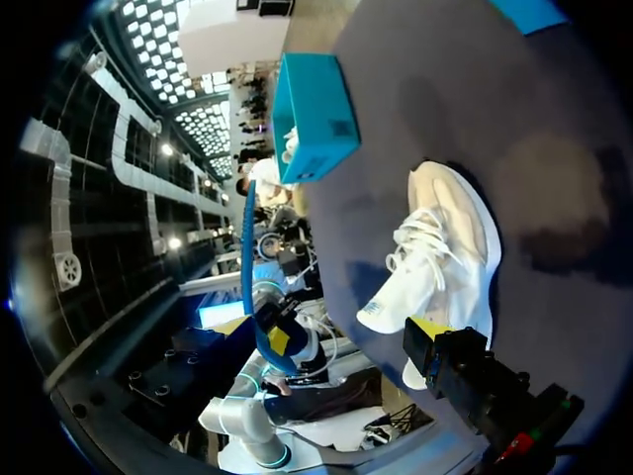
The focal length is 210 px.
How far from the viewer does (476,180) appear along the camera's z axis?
19.9 cm

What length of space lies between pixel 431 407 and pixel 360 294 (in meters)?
0.389

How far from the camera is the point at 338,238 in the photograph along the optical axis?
27.01 inches

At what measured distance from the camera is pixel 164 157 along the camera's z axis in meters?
4.910

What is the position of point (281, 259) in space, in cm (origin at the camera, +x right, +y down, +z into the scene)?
(-68.9, 23.3, 286.7)

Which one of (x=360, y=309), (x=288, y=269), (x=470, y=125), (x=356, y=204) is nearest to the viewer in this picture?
(x=470, y=125)

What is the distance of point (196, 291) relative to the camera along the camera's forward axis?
540.3cm

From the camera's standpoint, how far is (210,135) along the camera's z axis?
6075 millimetres

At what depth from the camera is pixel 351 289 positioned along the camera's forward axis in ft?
2.194

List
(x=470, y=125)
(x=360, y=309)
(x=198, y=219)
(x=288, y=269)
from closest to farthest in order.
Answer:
(x=470, y=125), (x=360, y=309), (x=288, y=269), (x=198, y=219)

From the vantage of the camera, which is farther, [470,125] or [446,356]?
[470,125]

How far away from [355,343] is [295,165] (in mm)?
656

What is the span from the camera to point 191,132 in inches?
221.47

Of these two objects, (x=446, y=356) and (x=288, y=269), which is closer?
(x=446, y=356)

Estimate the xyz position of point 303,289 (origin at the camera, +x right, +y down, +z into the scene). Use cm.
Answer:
(-45.9, 77.9, 342.9)

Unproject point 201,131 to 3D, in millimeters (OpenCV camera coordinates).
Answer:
(-4751, -4124, 5759)

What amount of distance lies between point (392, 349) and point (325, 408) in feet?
8.876

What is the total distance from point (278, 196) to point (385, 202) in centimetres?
233.4

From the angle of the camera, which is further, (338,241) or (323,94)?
(338,241)

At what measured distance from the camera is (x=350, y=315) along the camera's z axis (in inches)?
28.75

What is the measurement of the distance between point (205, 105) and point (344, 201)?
771.9 cm

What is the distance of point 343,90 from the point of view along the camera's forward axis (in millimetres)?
408

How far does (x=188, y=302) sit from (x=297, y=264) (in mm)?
5059
